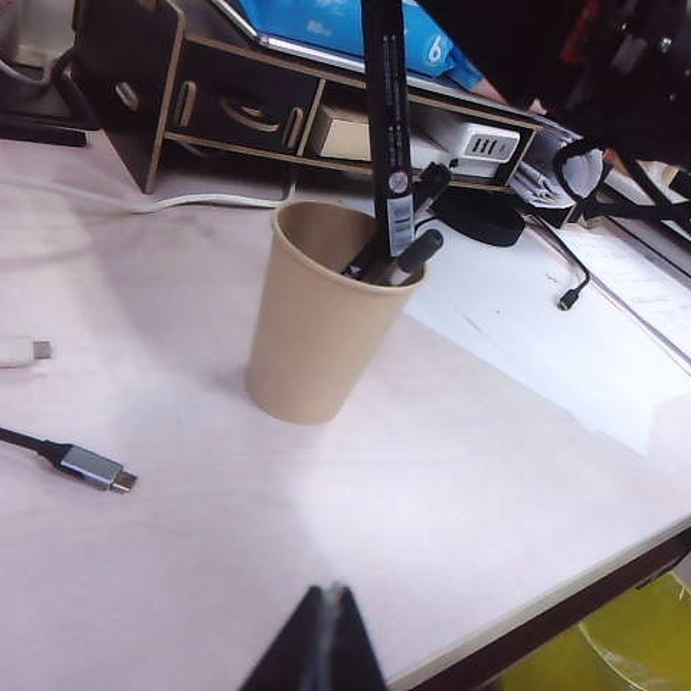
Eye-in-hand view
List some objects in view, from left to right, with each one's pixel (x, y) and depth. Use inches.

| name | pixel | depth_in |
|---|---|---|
| black desk organizer | [157, 75] | 16.4 |
| brown paper cup | [318, 330] | 11.4 |
| blue plastic package | [336, 25] | 17.7 |
| black marker pen | [383, 23] | 9.6 |
| black marker pen | [419, 252] | 10.8 |
| black marker pen | [435, 179] | 11.4 |
| white power strip | [462, 138] | 22.8 |
| black round object | [491, 219] | 24.7 |

